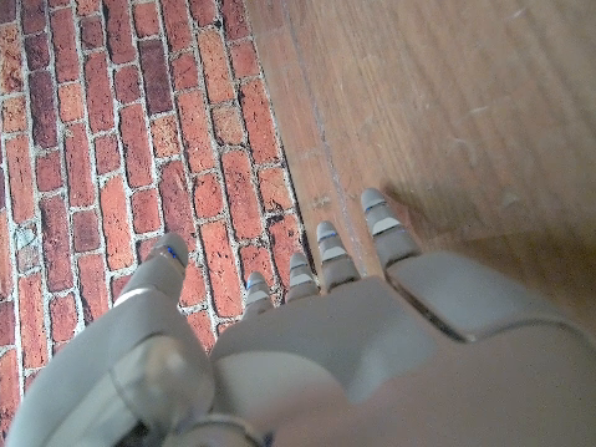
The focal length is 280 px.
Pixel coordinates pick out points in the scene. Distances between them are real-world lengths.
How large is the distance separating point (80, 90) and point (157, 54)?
194 mm

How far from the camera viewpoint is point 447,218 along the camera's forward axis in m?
0.15

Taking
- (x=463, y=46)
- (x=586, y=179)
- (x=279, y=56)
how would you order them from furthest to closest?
(x=279, y=56), (x=463, y=46), (x=586, y=179)

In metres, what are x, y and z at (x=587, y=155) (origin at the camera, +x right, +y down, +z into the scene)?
(0.079, -0.017, 0.089)

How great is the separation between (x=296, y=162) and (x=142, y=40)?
0.49m

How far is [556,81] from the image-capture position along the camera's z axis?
9.2 cm

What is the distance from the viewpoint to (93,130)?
1.857 ft

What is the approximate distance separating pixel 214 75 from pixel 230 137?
145mm

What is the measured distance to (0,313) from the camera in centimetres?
49.8

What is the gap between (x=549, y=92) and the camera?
9.5 centimetres

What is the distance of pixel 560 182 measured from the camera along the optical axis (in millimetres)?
97

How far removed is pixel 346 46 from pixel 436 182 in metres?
0.12

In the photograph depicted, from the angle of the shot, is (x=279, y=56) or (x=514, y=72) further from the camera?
(x=279, y=56)

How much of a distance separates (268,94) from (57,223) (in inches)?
20.55

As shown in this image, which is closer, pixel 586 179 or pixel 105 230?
pixel 586 179

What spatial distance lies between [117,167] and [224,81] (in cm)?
29.3

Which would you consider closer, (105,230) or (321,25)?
(321,25)

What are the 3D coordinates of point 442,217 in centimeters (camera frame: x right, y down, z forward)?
(7.3, -0.3, 15.5)

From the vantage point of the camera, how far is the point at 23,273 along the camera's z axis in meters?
0.51

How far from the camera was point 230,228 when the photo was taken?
553mm

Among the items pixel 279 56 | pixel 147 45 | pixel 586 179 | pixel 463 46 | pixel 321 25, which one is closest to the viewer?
pixel 586 179

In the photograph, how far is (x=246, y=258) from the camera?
546mm

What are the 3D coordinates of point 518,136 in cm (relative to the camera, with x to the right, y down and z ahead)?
(7.4, -2.7, 10.7)
